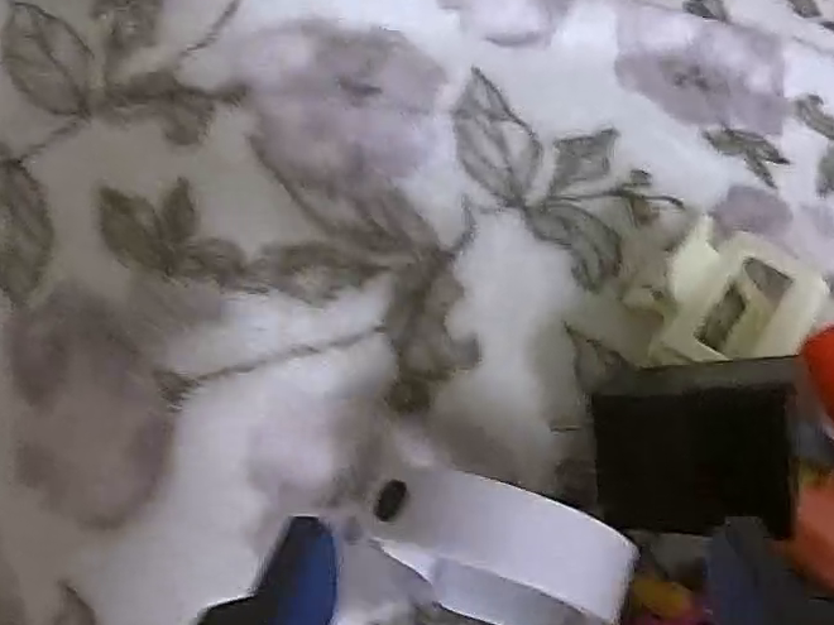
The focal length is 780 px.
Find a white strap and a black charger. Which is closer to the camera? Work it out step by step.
White strap: at (521, 551), depth ≈ 15.6 cm
Black charger: at (691, 452), depth ≈ 18.3 cm
Depths: 15.6 < 18.3
Closer to the camera: white strap
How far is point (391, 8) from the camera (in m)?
0.24
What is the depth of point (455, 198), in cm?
22.8
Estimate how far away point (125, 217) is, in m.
0.19
